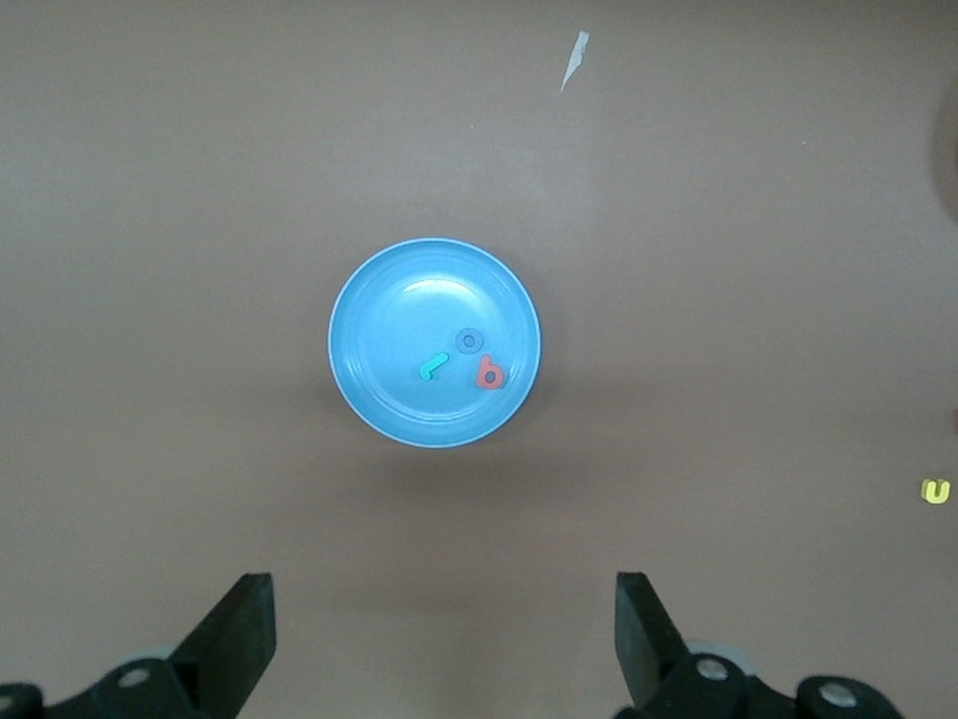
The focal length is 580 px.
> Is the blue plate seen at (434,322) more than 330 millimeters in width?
no
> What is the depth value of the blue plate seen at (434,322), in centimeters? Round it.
56 centimeters
